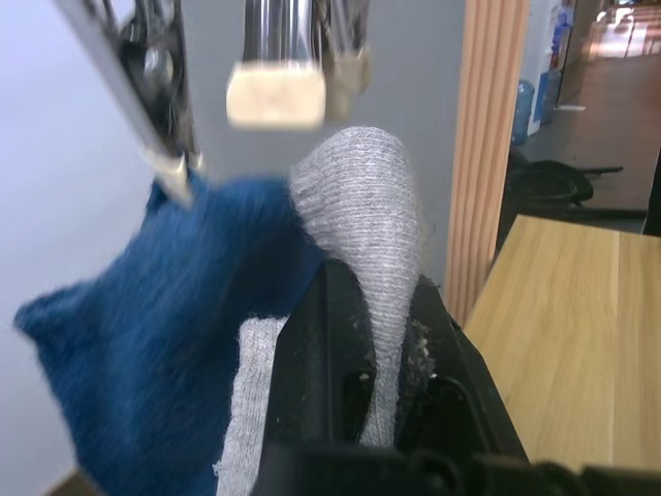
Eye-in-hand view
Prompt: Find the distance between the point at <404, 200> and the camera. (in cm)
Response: 7.7

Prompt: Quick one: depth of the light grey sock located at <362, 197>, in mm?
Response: 76

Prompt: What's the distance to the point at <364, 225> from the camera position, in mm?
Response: 75

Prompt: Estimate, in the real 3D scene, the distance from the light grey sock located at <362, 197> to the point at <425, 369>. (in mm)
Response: 32

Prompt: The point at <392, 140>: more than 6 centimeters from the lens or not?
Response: Yes

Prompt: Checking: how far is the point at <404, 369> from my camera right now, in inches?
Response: 2.7

